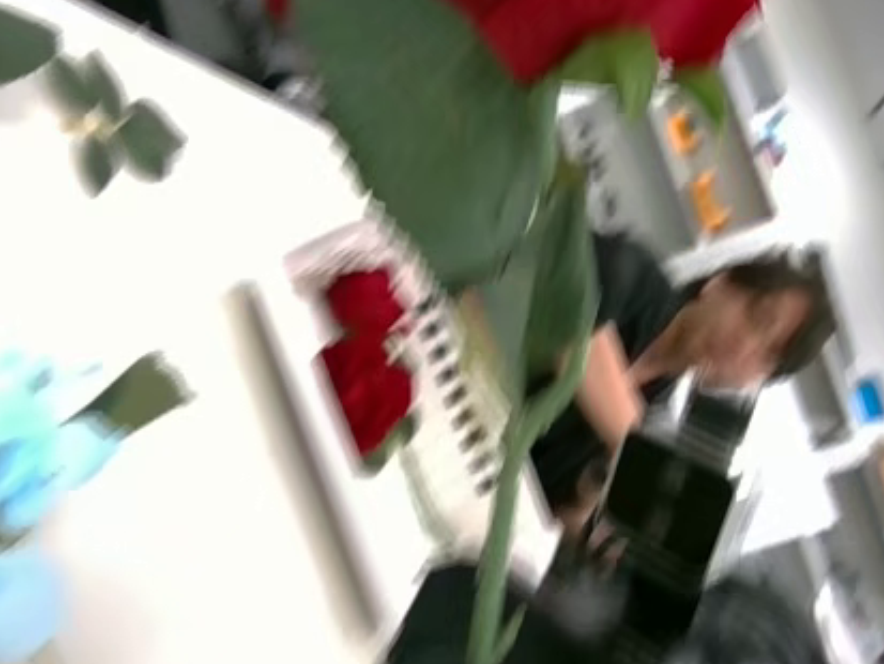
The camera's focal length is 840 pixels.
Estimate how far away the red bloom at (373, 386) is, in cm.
70.0
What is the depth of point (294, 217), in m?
0.829
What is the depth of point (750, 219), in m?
4.977
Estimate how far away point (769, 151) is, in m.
4.972
